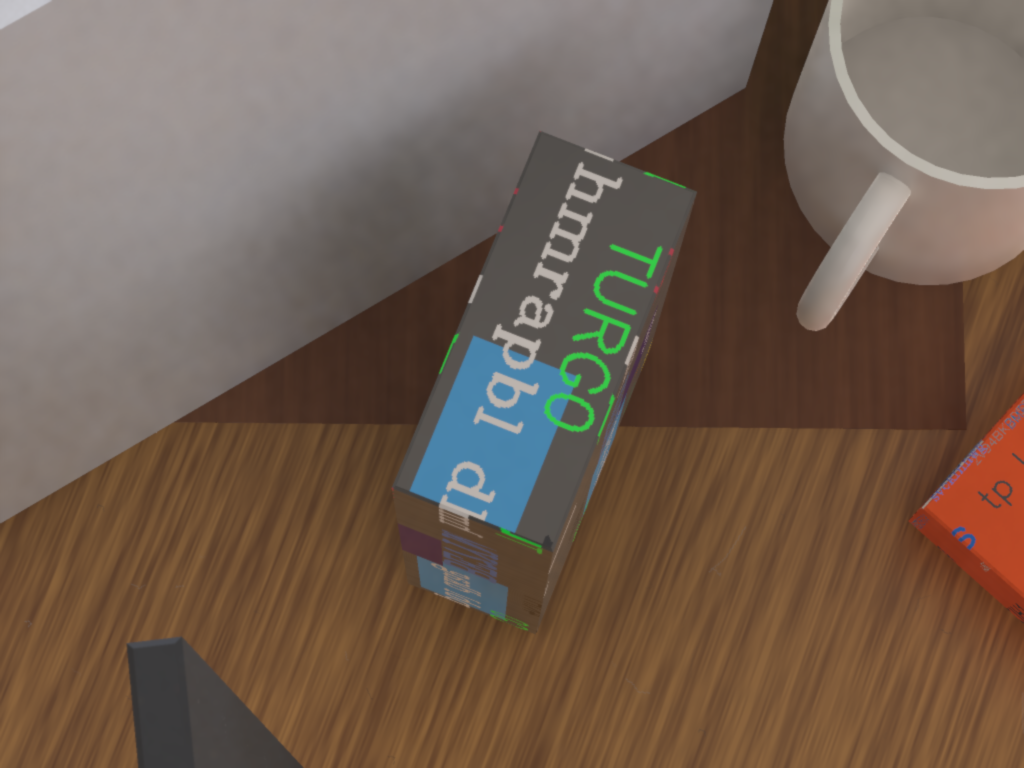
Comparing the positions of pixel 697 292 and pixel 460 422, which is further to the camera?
pixel 697 292

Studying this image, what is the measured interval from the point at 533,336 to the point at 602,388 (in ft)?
0.065

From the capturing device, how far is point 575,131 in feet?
2.495

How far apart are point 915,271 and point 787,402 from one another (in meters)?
0.052

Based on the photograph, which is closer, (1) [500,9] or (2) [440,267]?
(1) [500,9]

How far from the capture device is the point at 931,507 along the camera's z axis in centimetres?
77.8

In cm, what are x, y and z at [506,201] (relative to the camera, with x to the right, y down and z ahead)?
(-0.2, -5.1, 78.9)

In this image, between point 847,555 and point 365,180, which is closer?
point 365,180

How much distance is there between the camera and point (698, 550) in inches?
31.54

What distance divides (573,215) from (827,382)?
0.616 ft

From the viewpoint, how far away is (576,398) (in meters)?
0.635

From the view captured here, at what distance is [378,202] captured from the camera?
0.712m

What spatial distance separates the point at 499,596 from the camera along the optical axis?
0.743m

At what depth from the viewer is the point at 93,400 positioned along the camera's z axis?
2.402ft

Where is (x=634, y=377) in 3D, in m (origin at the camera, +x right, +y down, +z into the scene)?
(0.033, -0.002, 0.757)

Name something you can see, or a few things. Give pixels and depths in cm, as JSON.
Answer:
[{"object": "mug", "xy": [932, 109], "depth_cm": 82.3}]

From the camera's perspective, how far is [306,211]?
0.682 metres

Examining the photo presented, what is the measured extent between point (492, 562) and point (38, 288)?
0.136 m
